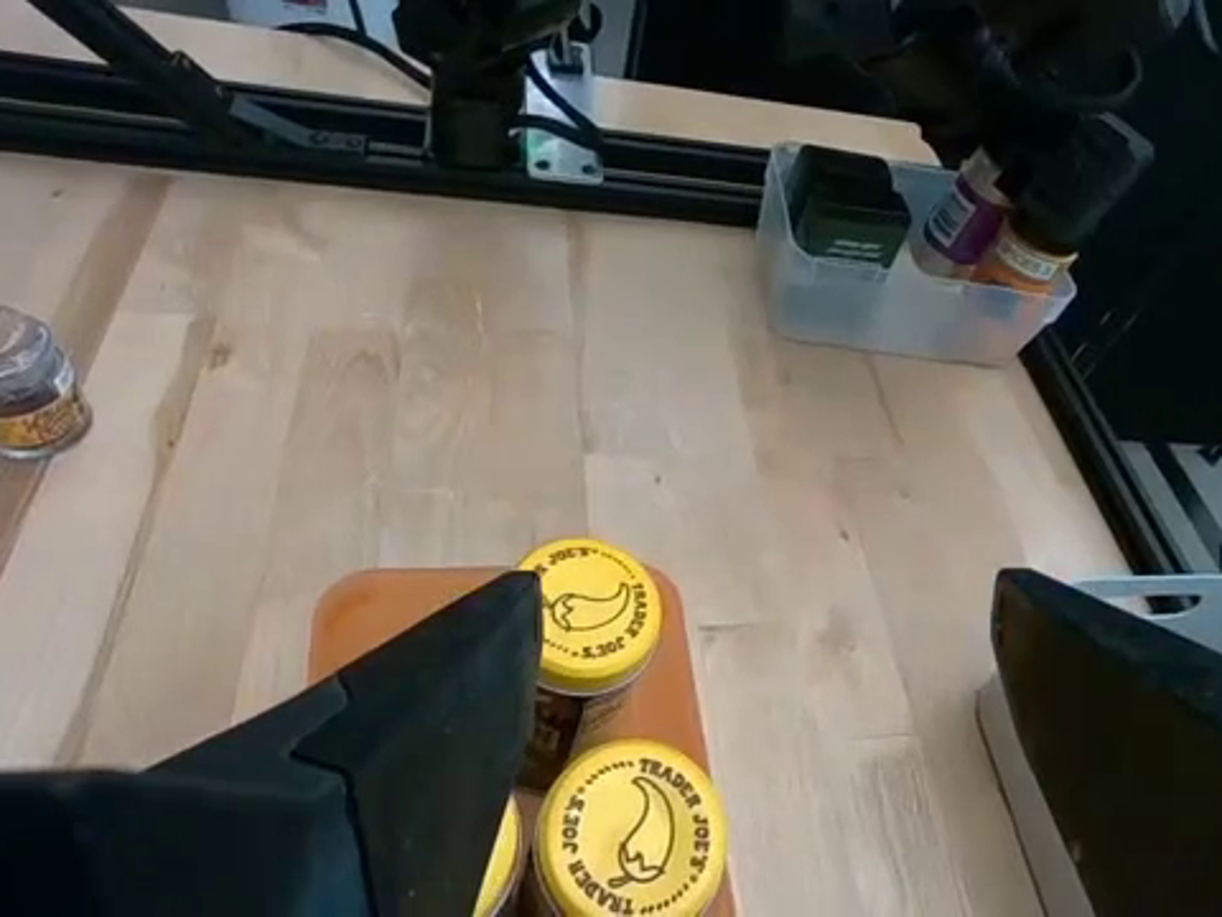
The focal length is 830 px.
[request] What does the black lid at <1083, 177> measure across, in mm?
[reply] Around 40 millimetres across.
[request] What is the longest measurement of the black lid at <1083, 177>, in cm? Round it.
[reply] It's 8 centimetres long.
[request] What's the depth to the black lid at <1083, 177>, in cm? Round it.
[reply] 42 centimetres, roughly.
